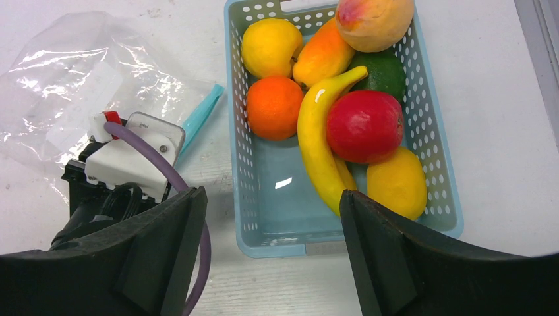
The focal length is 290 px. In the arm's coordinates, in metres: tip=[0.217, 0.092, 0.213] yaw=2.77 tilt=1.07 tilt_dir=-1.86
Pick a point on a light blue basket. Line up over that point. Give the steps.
Light blue basket: pixel (286, 220)
Going straight down, the gripper lands at: (297, 204)
Offset right in the picture ≈ -0.014 m
Offset up in the picture ≈ -0.019 m
Picture right, in the arm's axes = (cos(yaw), sin(yaw)) = (cos(2.77), sin(2.77)) = (-0.932, 0.363)
Picture up, in the arm's axes = (-sin(yaw), cos(yaw)) = (-0.363, -0.932)
Move = offset right · picture right + offset up · picture up = -0.014 · (-0.932, 0.363) + (-0.019) · (-0.363, -0.932) = (0.020, 0.013) m
Target = tip + move = (0.217, 0.092) + (0.020, 0.013) = (0.237, 0.105) m
Length of the move = √(0.020² + 0.013²) = 0.024 m
Lined up before the move (within 0.02 m)? 0.024 ≥ 0.02, so no
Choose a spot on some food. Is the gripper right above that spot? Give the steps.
Food: pixel (272, 37)
Going straight down, the gripper lands at: (297, 204)
Offset right in the picture ≈ -0.022 m
Offset up in the picture ≈ 0.190 m
Picture right, in the arm's axes = (cos(yaw), sin(yaw)) = (cos(2.77), sin(2.77)) = (-0.932, 0.363)
Picture up, in the arm's axes = (-sin(yaw), cos(yaw)) = (-0.363, -0.932)
Move = offset right · picture right + offset up · picture up = -0.022 · (-0.932, 0.363) + 0.190 · (-0.363, -0.932) = (-0.048, -0.185) m
Target = tip + move = (0.217, 0.092) + (-0.048, -0.185) = (0.169, -0.093) m
Length of the move = √((-0.048)² + (-0.185)²) = 0.191 m
Lined up (within 0.02 m)? 0.191 ≥ 0.02, so no
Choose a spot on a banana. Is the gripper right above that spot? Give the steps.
Banana: pixel (327, 169)
Going straight down, the gripper lands at: (297, 204)
Offset right in the picture ≈ 0.035 m
Offset up in the picture ≈ 0.034 m
Picture right, in the arm's axes = (cos(yaw), sin(yaw)) = (cos(2.77), sin(2.77)) = (-0.932, 0.363)
Picture up, in the arm's axes = (-sin(yaw), cos(yaw)) = (-0.363, -0.932)
Move = offset right · picture right + offset up · picture up = 0.035 · (-0.932, 0.363) + 0.034 · (-0.363, -0.932) = (-0.045, -0.019) m
Target = tip + move = (0.217, 0.092) + (-0.045, -0.019) = (0.172, 0.073) m
Length of the move = √((-0.045)² + (-0.019)²) = 0.049 m
Lined up (within 0.02 m)? 0.049 ≥ 0.02, so no
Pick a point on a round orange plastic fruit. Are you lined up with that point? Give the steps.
Round orange plastic fruit: pixel (274, 95)
Going straight down, the gripper lands at: (297, 204)
Offset right in the picture ≈ -0.019 m
Offset up in the picture ≈ 0.115 m
Picture right, in the arm's axes = (cos(yaw), sin(yaw)) = (cos(2.77), sin(2.77)) = (-0.932, 0.363)
Picture up, in the arm's axes = (-sin(yaw), cos(yaw)) = (-0.363, -0.932)
Move = offset right · picture right + offset up · picture up = -0.019 · (-0.932, 0.363) + 0.115 · (-0.363, -0.932) = (-0.024, -0.114) m
Target = tip + move = (0.217, 0.092) + (-0.024, -0.114) = (0.193, -0.022) m
Length of the move = √((-0.024)² + (-0.114)²) = 0.116 m
Lined up (within 0.02 m)? 0.116 ≥ 0.02, so no
